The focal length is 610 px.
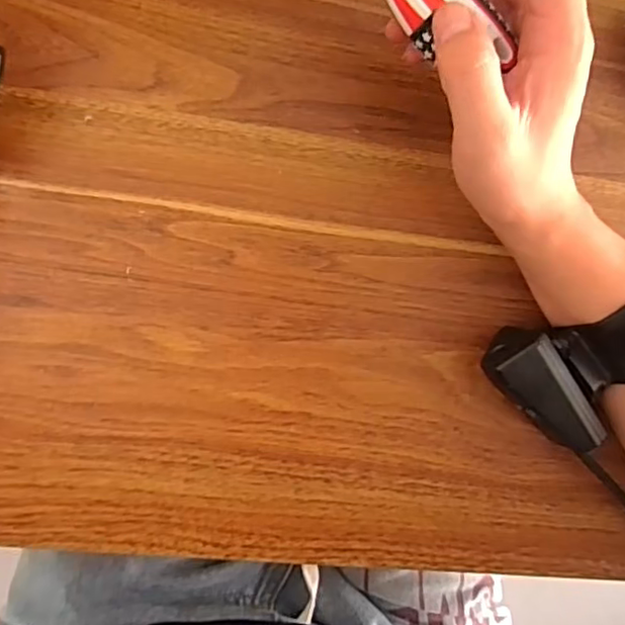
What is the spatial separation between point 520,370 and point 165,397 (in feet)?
0.579

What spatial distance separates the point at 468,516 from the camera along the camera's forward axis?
13.41 inches

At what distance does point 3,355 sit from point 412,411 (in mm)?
206

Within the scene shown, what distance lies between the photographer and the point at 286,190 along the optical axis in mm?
320

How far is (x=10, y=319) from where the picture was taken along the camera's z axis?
0.314 m

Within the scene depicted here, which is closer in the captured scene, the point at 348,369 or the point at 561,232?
the point at 561,232

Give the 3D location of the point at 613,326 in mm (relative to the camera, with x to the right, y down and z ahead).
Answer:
(142, 6, 282)

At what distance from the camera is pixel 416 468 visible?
13.20 inches

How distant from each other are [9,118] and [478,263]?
252 millimetres

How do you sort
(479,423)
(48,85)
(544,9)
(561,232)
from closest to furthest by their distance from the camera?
(544,9) → (561,232) → (48,85) → (479,423)

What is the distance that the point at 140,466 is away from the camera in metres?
0.324

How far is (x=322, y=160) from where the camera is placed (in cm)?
32.0

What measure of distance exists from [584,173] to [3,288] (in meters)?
0.312

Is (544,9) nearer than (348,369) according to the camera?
Yes

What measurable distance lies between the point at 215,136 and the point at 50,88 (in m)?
0.084

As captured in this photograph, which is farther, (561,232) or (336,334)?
(336,334)

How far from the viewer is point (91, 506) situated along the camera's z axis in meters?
0.324

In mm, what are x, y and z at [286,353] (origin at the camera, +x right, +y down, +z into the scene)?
(-13, 20, 325)

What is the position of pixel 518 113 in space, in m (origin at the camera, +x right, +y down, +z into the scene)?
(0.084, -0.081, 0.238)

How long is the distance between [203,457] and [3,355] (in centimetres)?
10.9

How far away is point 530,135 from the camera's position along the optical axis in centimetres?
24.2

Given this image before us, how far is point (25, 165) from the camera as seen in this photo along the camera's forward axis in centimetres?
31.0

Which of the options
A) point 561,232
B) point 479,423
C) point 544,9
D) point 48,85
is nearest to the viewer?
point 544,9
